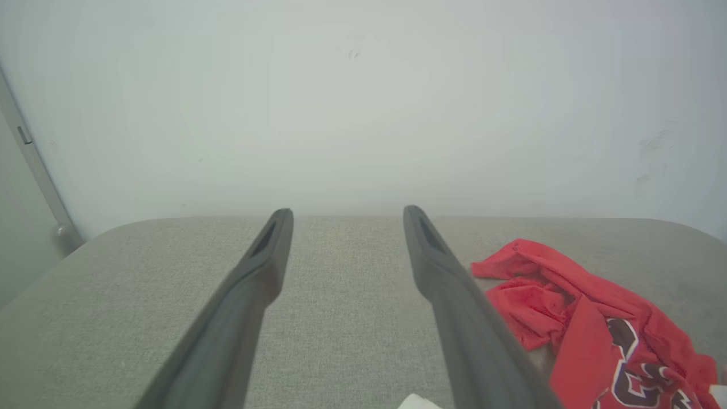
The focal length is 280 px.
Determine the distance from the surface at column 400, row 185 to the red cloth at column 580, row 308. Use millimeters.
434 millimeters.
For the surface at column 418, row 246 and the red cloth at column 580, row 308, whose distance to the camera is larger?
The red cloth at column 580, row 308.
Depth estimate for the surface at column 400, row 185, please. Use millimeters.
648 millimeters.
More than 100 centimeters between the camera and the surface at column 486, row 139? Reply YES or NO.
NO.
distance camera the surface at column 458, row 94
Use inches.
22.2 inches.
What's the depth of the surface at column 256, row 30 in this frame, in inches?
19.2 inches.
